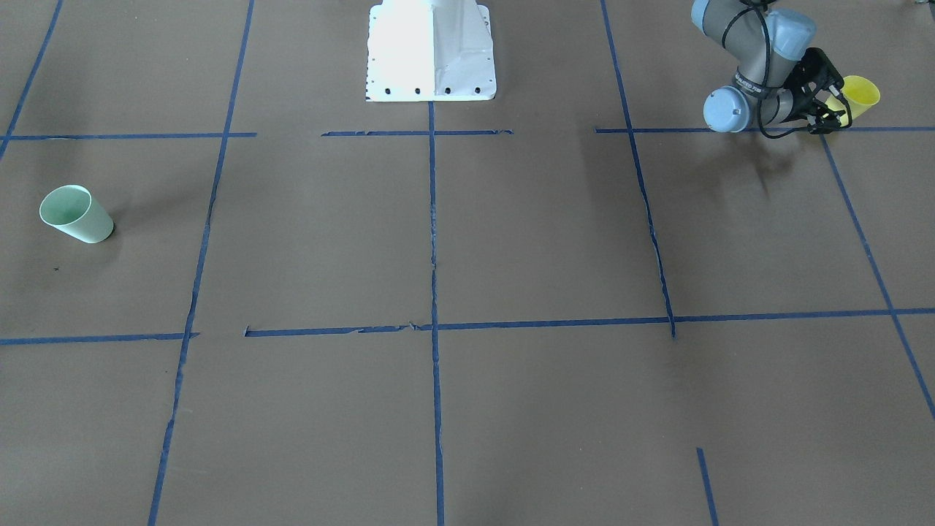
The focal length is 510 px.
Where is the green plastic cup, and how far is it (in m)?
(72, 210), 0.848 m
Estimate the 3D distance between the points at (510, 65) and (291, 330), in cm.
69.8
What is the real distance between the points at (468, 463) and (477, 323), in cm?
21.8
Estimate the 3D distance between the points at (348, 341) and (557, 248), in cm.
39.5
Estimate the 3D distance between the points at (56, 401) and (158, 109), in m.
0.555
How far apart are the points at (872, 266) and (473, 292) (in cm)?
72.7
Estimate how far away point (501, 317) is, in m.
0.846
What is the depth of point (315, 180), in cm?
94.2
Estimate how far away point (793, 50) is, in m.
0.768
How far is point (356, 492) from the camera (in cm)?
72.9
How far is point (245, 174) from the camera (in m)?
0.935
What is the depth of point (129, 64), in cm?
102.5
